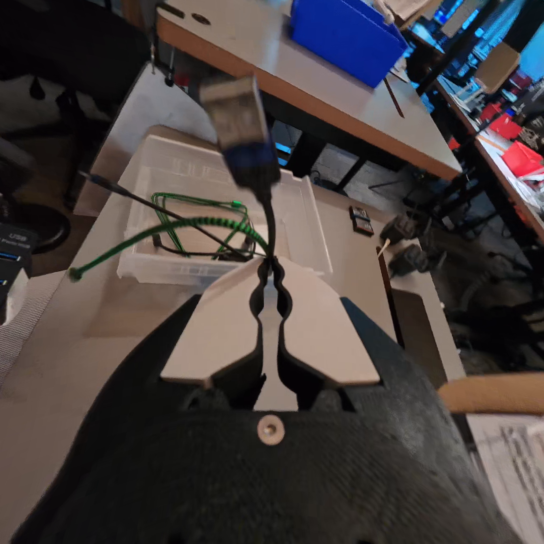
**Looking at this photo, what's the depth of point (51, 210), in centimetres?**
It's 99.1 centimetres away.

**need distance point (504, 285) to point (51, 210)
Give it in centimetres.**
Straight line: 343.3 centimetres.

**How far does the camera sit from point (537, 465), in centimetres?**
Point (537, 465) sits about 20.6 centimetres away.

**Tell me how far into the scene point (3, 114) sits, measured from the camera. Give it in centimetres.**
About 111.6 centimetres from the camera.

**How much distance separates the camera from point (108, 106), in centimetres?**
98.1 centimetres or so.

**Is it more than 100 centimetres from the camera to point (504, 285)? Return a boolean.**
true

